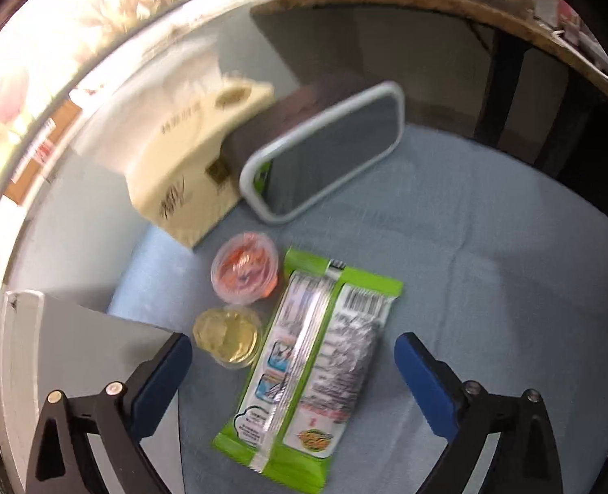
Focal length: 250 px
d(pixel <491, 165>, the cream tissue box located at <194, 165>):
25.0 centimeters.
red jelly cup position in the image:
<245, 273>
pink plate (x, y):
Pink plate not found.
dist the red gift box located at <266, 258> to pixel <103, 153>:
Not in frame.
